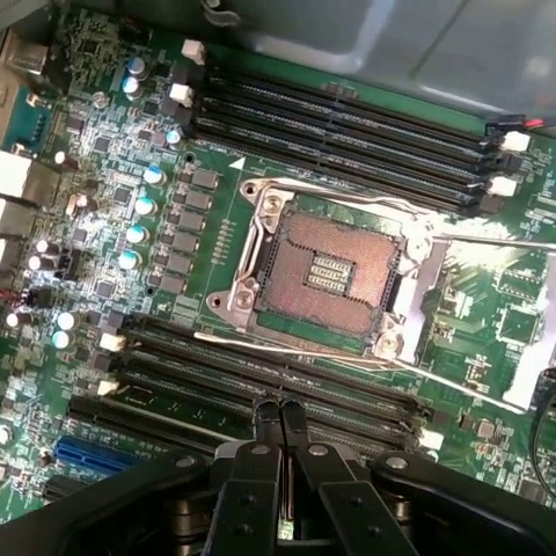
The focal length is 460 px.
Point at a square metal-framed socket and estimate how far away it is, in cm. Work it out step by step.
Pixel: (330, 272)
Edge pixels: (244, 242), (423, 295)
Apparent size = √((423 − 244)² + (295 − 242)²) = 187 px
Physical size ≈ 8.4 cm
Depth = focal length × physical size ÷ apparent size = 460 × 8.4 ÷ 187 = 20.7 cm
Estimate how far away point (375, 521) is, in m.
0.08
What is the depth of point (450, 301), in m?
0.21
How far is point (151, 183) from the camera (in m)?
0.21
